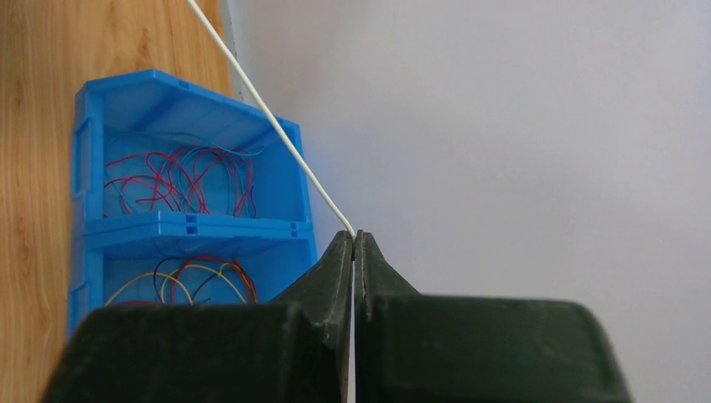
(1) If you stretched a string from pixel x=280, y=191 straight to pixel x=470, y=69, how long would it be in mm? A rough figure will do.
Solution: 282 millimeters
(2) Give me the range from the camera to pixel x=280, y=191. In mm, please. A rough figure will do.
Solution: 491 millimeters
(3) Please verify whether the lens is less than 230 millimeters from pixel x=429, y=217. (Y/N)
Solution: N
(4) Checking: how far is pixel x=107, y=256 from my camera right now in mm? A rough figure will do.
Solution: 349 millimeters
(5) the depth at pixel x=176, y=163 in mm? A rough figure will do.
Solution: 452 millimeters
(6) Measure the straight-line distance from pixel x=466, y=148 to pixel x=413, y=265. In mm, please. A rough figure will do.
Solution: 148 millimeters
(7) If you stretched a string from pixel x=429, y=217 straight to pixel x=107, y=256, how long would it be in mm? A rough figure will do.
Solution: 338 millimeters
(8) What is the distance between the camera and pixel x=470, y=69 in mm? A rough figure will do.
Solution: 398 millimeters
